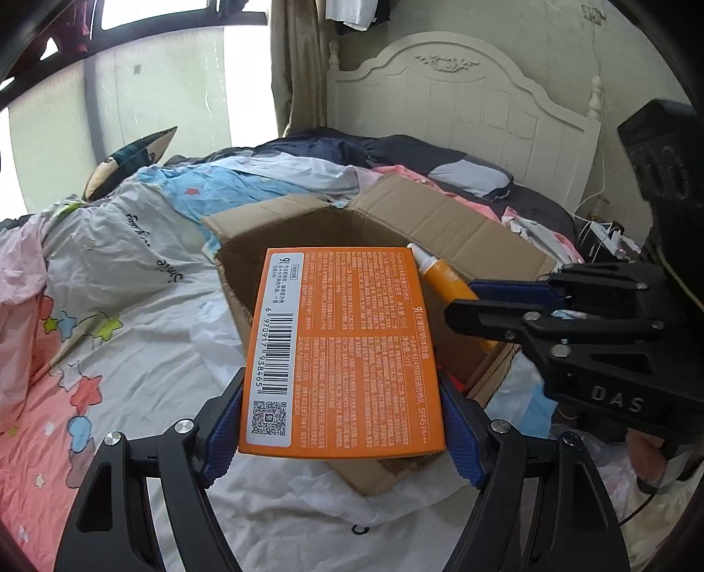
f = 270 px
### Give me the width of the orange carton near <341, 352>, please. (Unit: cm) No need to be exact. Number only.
7

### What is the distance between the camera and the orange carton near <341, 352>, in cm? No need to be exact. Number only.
10

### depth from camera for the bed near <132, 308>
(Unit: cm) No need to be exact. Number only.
39

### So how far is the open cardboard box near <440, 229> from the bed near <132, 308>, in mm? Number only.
509

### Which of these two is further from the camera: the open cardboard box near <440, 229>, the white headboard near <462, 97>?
white headboard

